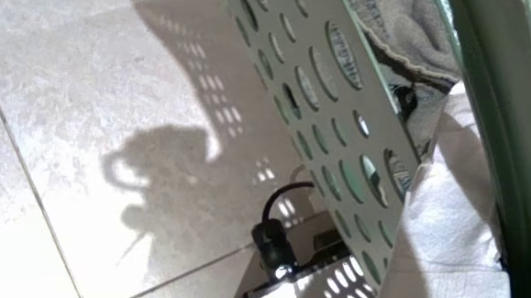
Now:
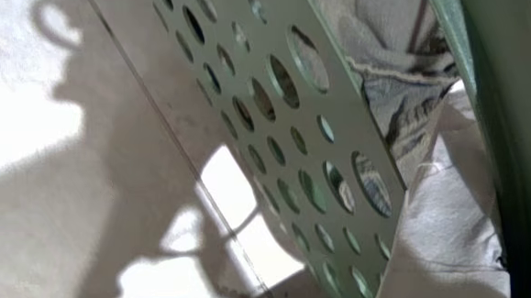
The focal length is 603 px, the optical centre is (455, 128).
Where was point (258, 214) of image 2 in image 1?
hidden
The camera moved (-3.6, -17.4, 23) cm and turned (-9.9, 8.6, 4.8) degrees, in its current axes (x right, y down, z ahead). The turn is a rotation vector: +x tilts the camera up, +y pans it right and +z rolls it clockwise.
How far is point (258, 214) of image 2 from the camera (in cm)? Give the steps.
Match in image 1: hidden, so can't triangulate
Estimated depth: about 52.6 cm
